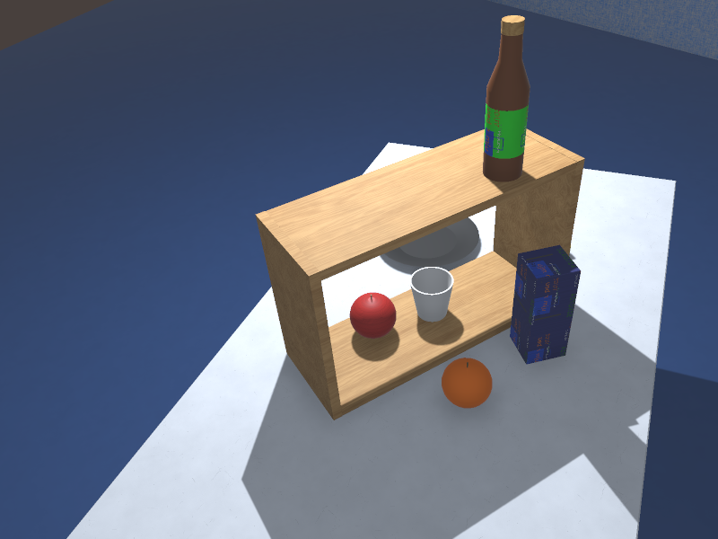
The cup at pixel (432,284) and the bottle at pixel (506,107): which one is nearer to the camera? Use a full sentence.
Looking at the cup at pixel (432,284) and the bottle at pixel (506,107), what sits nearer the lens is the bottle.

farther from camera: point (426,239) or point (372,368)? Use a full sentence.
In terms of distance to the camera, between point (426,239) and point (372,368) the larger belongs to point (426,239).

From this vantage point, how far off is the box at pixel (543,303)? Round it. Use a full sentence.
The picture puts the box at pixel (543,303) at a depth of 0.96 meters.

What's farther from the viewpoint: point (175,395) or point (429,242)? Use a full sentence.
Of point (175,395) and point (429,242), the more distant from the viewpoint is point (175,395).

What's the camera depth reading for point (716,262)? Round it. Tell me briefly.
The z-distance from the camera to point (716,262) is 2.24 meters.

